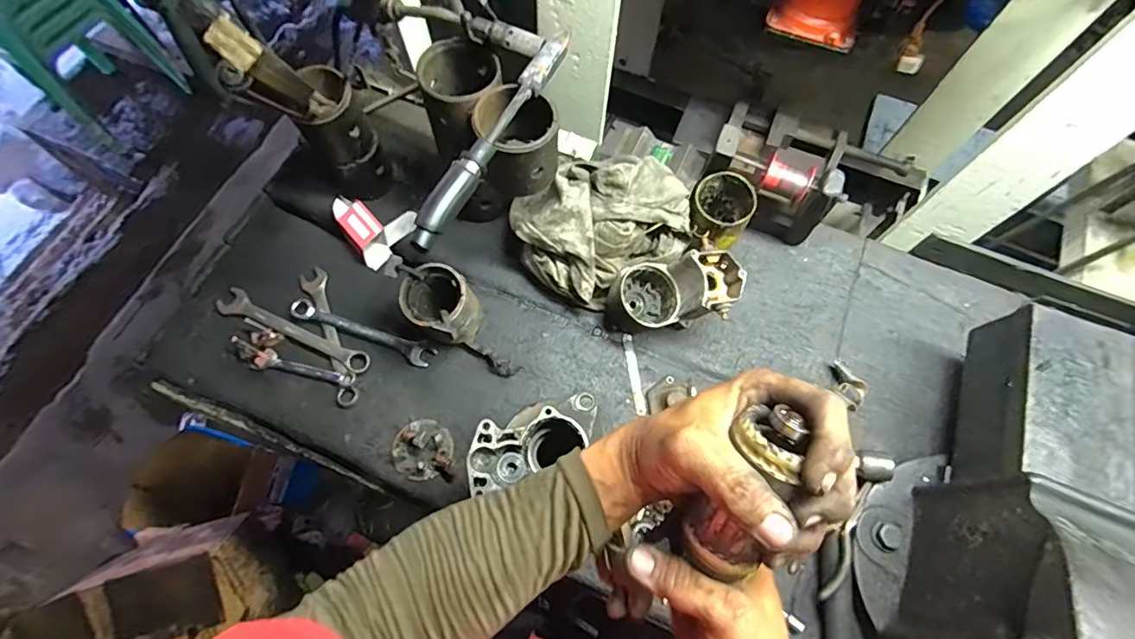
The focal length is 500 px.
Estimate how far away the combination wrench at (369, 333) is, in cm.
66.9
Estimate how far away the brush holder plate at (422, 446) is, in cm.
60.3
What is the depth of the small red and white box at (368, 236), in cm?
70.7
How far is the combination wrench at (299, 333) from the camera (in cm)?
66.3
